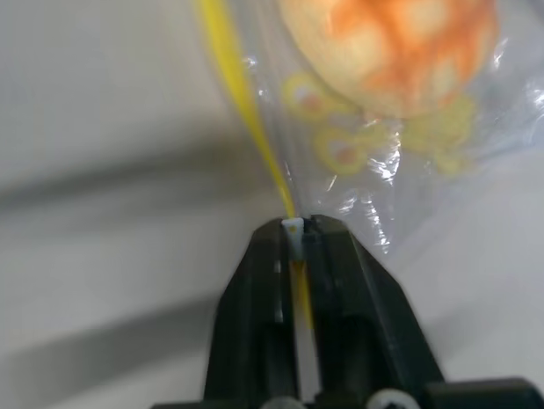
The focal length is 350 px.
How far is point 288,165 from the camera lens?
0.346ft

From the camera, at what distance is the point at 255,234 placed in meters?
0.087

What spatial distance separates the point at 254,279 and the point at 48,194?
59mm

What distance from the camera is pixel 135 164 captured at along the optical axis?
9.5 cm

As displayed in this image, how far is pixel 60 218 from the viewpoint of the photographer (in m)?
0.089

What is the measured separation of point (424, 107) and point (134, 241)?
4.10 inches

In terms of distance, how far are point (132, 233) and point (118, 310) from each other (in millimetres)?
20

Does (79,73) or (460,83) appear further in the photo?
(460,83)

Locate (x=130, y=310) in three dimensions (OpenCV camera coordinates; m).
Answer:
(-0.037, 0.028, 0.091)

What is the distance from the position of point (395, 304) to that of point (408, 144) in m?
0.072

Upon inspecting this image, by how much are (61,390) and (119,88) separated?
79mm

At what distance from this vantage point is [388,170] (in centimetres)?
11.9

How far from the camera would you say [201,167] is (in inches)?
4.04

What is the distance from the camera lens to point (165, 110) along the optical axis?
0.096 metres

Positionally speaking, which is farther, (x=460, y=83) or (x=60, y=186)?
(x=460, y=83)

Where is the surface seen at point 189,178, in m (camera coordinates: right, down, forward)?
(-0.024, -0.008, 0.102)

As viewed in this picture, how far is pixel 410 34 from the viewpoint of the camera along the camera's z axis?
0.107m

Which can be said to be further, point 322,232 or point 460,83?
point 460,83

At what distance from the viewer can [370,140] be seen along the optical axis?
11.6cm

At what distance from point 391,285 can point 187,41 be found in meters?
0.088

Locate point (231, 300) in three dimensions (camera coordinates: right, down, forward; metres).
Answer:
(-0.008, 0.019, 0.070)
